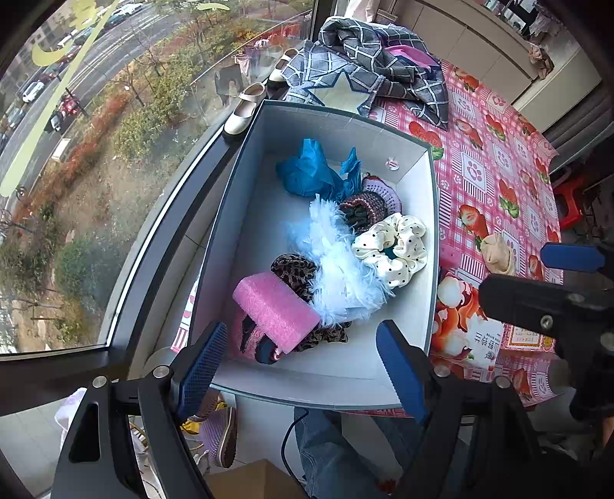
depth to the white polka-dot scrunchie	21 centimeters.
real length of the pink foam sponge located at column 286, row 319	7 centimeters.
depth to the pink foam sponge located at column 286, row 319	18 centimeters.
